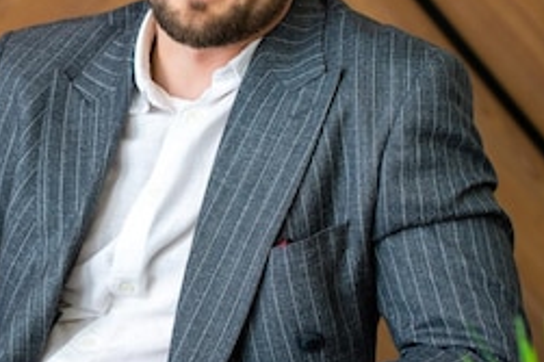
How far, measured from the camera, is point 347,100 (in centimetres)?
187

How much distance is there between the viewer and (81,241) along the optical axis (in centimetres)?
186

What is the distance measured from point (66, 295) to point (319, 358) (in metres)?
0.30

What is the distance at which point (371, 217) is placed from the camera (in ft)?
5.98

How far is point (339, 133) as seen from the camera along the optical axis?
6.11ft

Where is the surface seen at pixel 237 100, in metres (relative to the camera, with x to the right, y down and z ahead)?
(-0.04, -0.09, 1.88)

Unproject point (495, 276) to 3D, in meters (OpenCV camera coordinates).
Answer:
(0.23, 0.10, 1.75)

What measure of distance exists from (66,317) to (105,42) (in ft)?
1.21

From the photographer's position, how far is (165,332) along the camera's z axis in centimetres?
183

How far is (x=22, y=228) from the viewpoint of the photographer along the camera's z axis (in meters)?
1.89

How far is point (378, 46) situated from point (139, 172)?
314mm

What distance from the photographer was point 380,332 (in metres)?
2.88

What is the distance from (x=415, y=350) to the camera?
171cm

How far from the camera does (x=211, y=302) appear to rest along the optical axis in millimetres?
1781

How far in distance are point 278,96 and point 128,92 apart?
0.19 meters

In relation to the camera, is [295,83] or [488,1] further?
[488,1]

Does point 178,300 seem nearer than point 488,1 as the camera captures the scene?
Yes

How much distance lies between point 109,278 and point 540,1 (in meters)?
1.35

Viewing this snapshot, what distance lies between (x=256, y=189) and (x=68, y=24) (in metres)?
0.41

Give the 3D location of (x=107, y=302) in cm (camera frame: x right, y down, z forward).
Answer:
(-19, 14, 186)
